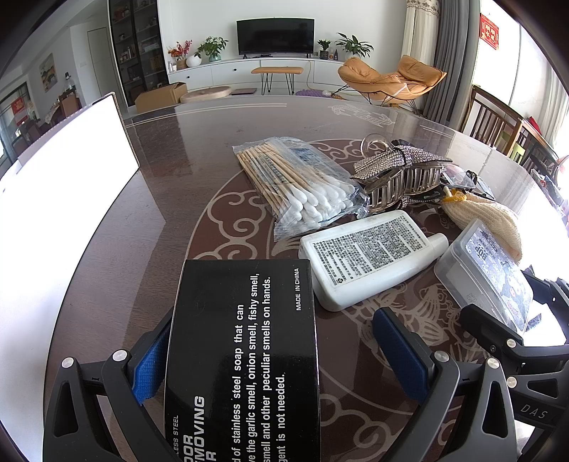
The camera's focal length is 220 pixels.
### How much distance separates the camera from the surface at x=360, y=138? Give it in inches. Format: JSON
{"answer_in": 9.0}

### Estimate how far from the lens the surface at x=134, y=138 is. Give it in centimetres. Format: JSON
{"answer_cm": 26.4}

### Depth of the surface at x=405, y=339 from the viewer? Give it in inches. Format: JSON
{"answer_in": 2.9}

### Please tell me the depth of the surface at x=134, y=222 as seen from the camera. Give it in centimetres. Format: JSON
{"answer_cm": 15.3}

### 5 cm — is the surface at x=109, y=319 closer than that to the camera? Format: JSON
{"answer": false}

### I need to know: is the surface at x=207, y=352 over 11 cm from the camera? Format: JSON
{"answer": false}

